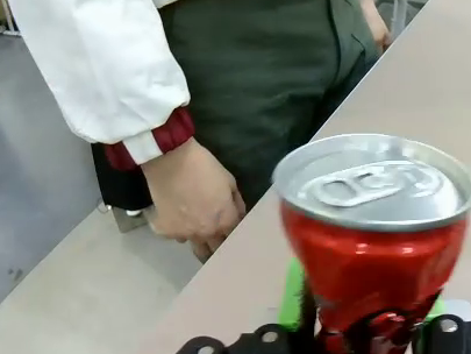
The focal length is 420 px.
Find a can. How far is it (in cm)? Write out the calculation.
Pixel: (375, 205)
Endpoints: (289, 241), (467, 214)
Apparent size = sqrt((467 - 289)**2 + (241 - 214)**2) = 180 px
True size ~ 4.3 cm
Depth = focal length * true size / apparent size = 420 * 4.3 / 180 = 10.0 cm
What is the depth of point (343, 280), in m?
0.094
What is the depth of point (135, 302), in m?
1.159
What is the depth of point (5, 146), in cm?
185.6
